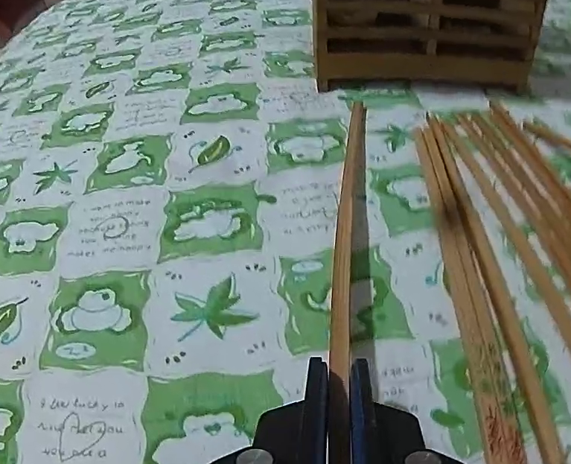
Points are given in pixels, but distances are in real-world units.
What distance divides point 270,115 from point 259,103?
0.014 metres

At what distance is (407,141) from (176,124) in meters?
0.127

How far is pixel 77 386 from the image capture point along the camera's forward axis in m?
0.141

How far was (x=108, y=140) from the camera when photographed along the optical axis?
0.804 feet

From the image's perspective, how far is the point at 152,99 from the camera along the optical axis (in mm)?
275

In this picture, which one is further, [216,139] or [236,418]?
[216,139]

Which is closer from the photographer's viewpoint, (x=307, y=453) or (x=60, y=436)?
(x=307, y=453)

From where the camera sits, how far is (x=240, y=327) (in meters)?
0.156

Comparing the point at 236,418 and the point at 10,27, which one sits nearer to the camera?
the point at 236,418

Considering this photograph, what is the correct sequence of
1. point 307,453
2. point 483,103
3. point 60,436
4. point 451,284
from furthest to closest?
point 483,103 → point 451,284 → point 60,436 → point 307,453

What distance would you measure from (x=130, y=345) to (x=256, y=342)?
45 mm

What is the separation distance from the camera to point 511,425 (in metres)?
0.122

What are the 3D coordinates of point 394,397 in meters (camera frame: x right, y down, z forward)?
(0.034, 0.052, 0.135)

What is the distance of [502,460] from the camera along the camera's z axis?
11.4 centimetres

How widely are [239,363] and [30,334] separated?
86mm

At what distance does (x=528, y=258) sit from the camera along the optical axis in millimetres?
169

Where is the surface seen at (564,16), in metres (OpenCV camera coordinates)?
(0.297, -0.245, 0.395)

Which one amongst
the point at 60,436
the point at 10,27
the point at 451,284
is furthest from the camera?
the point at 10,27

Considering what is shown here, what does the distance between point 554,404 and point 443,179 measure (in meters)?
0.114

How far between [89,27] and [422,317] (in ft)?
1.382

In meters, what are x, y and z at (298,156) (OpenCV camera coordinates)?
(0.006, -0.037, 0.222)

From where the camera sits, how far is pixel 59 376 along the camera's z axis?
14.3cm

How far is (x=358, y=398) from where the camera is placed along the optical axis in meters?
0.099
